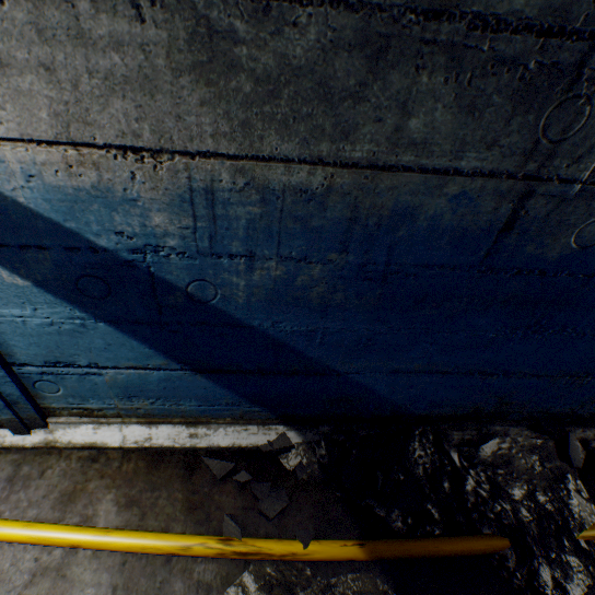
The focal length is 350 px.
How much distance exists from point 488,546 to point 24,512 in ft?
7.22

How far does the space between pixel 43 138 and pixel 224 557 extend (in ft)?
5.75

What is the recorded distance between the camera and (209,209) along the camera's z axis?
1024 millimetres

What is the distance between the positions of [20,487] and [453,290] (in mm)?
2195

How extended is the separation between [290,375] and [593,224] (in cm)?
125

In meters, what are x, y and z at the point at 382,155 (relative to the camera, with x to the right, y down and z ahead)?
(0.23, -0.38, 0.96)

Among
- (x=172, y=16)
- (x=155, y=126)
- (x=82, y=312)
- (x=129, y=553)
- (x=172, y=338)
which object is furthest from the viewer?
(x=129, y=553)

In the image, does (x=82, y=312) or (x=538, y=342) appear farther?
(x=538, y=342)

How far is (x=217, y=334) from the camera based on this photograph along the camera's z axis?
1.41m

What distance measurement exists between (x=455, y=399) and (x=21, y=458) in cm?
229

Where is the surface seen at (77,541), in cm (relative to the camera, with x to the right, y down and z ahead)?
(-97, 108, 150)

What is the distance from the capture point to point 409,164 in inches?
38.7

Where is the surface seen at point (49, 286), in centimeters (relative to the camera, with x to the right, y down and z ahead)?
(-86, -4, 117)

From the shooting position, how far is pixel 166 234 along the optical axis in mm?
1071

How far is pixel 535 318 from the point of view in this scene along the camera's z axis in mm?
1486

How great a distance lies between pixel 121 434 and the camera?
5.99 ft

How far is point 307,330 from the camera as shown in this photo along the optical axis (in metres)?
1.44

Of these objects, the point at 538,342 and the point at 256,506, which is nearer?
the point at 538,342

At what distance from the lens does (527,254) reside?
1.24m

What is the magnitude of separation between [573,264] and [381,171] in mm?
834

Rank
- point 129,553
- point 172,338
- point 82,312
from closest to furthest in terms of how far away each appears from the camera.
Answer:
point 82,312 < point 172,338 < point 129,553

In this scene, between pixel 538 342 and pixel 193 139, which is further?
pixel 538 342

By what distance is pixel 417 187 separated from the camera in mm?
1033
